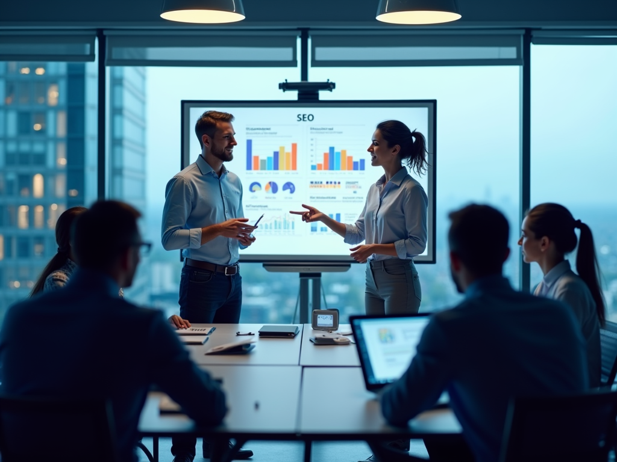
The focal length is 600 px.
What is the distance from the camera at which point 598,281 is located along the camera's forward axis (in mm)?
2406

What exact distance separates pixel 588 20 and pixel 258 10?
2639 mm

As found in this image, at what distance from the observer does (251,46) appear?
488 centimetres

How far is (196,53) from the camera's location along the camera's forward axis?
16.0 ft

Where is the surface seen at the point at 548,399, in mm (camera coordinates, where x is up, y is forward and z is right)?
(-404, 1439, 576)

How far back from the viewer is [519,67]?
5000 millimetres

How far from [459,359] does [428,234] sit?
10.5ft

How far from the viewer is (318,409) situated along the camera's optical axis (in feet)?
6.15

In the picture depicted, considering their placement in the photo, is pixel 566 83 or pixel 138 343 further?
pixel 566 83

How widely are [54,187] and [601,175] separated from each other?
4636mm

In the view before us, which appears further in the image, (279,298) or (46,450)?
(279,298)

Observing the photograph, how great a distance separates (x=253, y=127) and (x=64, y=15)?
179cm

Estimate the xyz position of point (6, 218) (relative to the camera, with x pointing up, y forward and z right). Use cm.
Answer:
(11, 512, -258)

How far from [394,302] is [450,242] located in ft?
6.24

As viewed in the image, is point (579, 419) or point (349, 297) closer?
point (579, 419)

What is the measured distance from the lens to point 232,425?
1717 mm

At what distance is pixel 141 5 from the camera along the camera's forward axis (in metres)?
4.80

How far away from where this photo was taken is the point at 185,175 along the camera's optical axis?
368 cm

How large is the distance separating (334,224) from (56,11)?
2924 millimetres

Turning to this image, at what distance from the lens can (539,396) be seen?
4.71 feet

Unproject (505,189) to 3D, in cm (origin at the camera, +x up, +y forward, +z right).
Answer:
(34, 498, 163)
